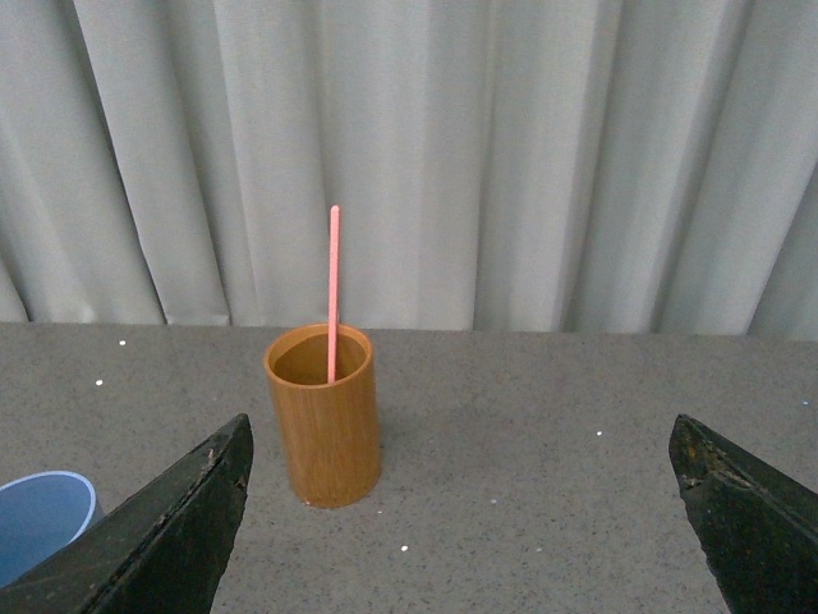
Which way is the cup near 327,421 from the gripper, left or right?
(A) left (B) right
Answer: (A)
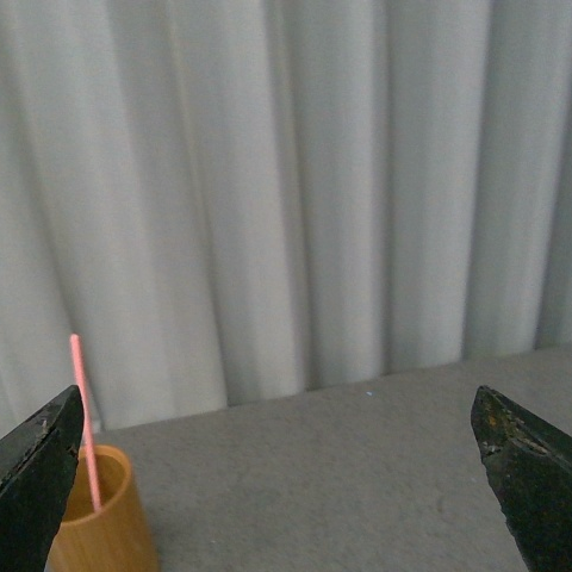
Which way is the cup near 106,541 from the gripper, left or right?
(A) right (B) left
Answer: (B)
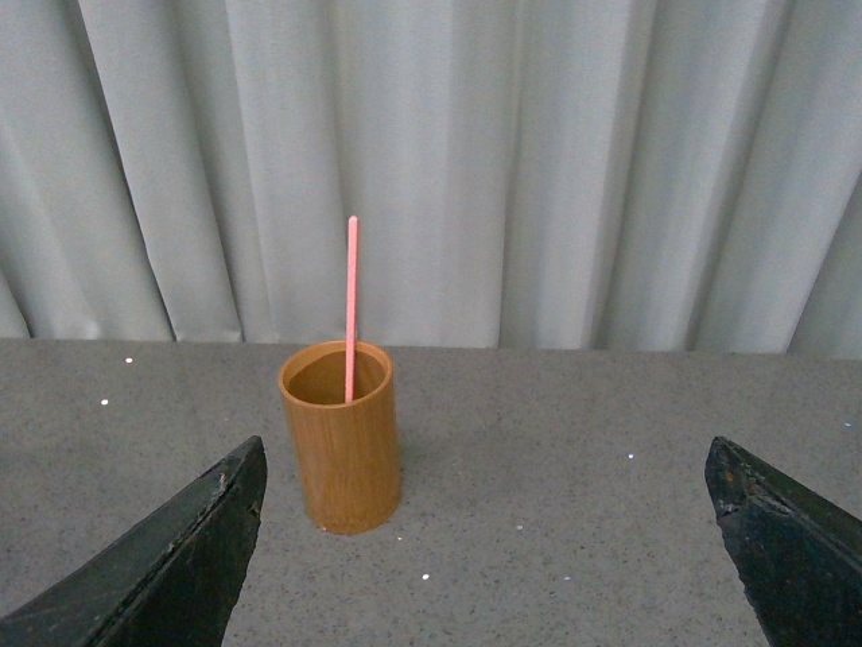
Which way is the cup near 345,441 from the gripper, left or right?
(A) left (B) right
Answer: (A)
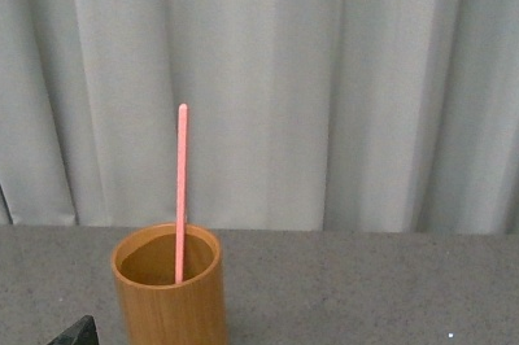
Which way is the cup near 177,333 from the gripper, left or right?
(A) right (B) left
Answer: (B)
